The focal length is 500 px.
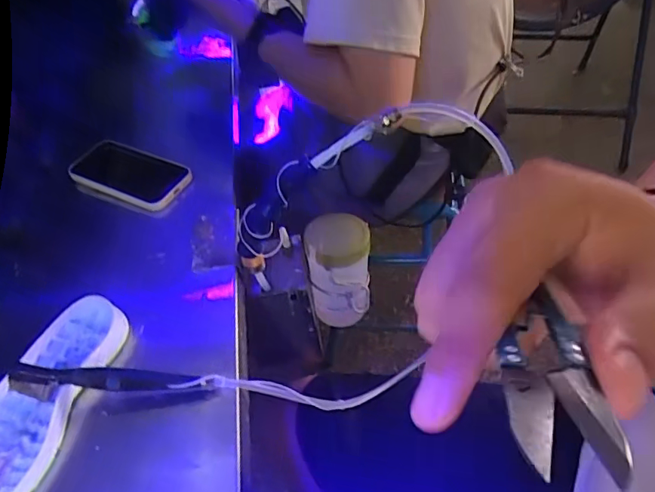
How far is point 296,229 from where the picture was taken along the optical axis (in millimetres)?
827

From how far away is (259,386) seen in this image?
43.2 cm

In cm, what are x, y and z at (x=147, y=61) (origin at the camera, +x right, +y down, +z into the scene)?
(-34.1, -35.0, 93.9)

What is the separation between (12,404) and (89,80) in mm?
703

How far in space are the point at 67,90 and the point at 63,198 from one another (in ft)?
1.238

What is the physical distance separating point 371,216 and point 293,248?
24.1 centimetres

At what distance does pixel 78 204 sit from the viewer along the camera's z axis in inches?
25.08

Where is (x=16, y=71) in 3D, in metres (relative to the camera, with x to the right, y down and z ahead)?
(-0.577, -0.325, 0.921)

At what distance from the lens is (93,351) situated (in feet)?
1.471

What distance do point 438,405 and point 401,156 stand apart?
0.678 meters

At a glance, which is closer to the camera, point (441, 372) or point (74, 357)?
point (441, 372)

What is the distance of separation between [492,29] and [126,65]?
2.193 ft

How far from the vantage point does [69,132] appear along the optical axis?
0.761m

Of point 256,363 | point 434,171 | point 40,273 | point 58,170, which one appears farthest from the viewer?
point 434,171

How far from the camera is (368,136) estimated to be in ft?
1.318

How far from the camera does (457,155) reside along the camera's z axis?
80.4 centimetres

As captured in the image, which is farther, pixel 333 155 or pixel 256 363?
pixel 256 363

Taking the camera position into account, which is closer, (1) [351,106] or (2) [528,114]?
(1) [351,106]

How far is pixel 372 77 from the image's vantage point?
0.605 m

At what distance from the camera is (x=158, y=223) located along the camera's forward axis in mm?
608

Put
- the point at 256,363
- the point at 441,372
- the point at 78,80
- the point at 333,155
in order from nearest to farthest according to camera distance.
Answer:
the point at 441,372, the point at 333,155, the point at 256,363, the point at 78,80

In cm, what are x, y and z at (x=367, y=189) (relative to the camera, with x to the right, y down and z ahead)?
(6.7, -9.3, 82.0)

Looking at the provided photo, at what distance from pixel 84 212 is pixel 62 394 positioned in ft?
0.918
